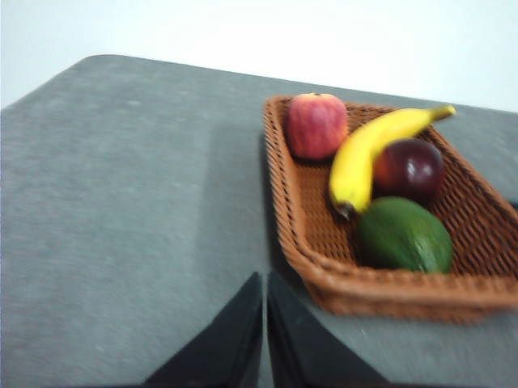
If a divider were set up midway between the red apple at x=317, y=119 and the avocado, which compartment would the red apple end up in, from the camera's view: right or left?
Left.
Taking rightward in the camera view as positive, is the sideways position of the red apple minus that of the gripper positive or negative?
Positive.
Suppose a robot must pull the avocado, not push it, so it ends up further off-centre in the image. Which side of the avocado should the gripper hold, right or left?
Right.
To touch the avocado, would the camera have to travel farther than the red apple is from it?
No.
